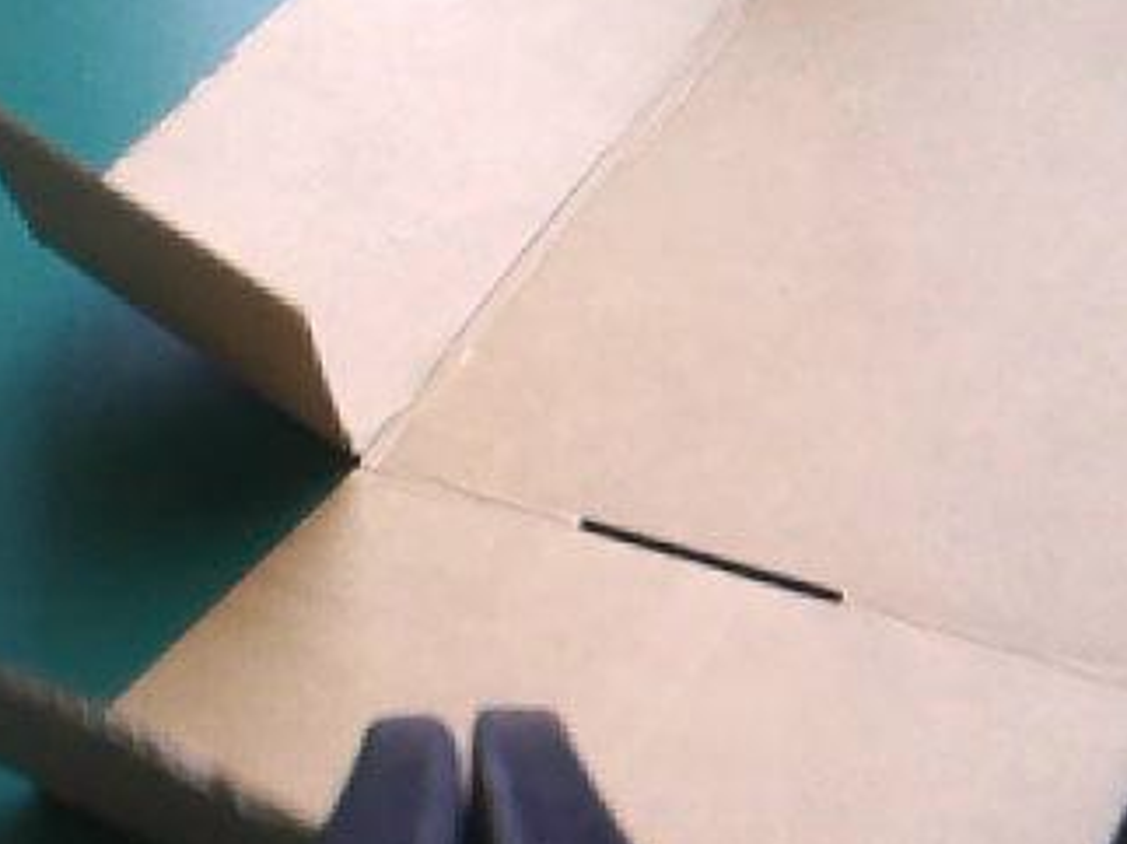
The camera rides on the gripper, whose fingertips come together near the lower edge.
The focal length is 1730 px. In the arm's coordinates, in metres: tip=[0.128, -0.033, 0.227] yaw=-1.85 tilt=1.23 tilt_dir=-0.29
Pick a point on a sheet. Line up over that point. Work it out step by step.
Sheet: pixel (572, 369)
Spot straight below the gripper: below the picture
Error right in the picture ~ 0.032 m
Error up in the picture ~ 0.229 m
Picture right, in the arm's axes = (cos(yaw), sin(yaw)) = (cos(-1.85), sin(-1.85)) = (-0.276, -0.961)
Picture up, in the arm's axes = (-sin(yaw), cos(yaw)) = (0.961, -0.276)
Move = error right * picture right + error up * picture up = 0.032 * (-0.276, -0.961) + 0.229 * (0.961, -0.276) = (0.211, -0.094) m
New position = tip + move = (0.128, -0.033) + (0.211, -0.094) = (0.339, -0.127) m
Length of the move = sqrt(0.211**2 + (-0.094)**2) = 0.231 m
Lined up to begin with (within 0.02 m)? 0.231 >= 0.02, so no
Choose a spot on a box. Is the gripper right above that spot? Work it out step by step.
Box: pixel (992, 229)
Spot straight below the gripper: below the picture
Error right in the picture ~ 0.125 m
Error up in the picture ~ 0.245 m
Picture right, in the arm's axes = (cos(yaw), sin(yaw)) = (cos(-1.85), sin(-1.85)) = (-0.276, -0.961)
Picture up, in the arm's axes = (-sin(yaw), cos(yaw)) = (0.961, -0.276)
Move = error right * picture right + error up * picture up = 0.125 * (-0.276, -0.961) + 0.245 * (0.961, -0.276) = (0.201, -0.188) m
New position = tip + move = (0.128, -0.033) + (0.201, -0.188) = (0.329, -0.221) m
Length of the move = sqrt(0.201**2 + (-0.188)**2) = 0.275 m
Lined up (within 0.02 m)? 0.275 >= 0.02, so no
